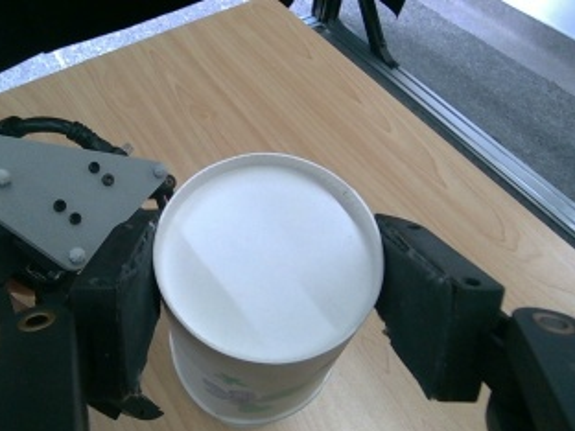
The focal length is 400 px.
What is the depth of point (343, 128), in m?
0.44
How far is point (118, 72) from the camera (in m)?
0.49
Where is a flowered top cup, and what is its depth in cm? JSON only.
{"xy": [268, 267], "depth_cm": 8.8}
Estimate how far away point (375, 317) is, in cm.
33.0
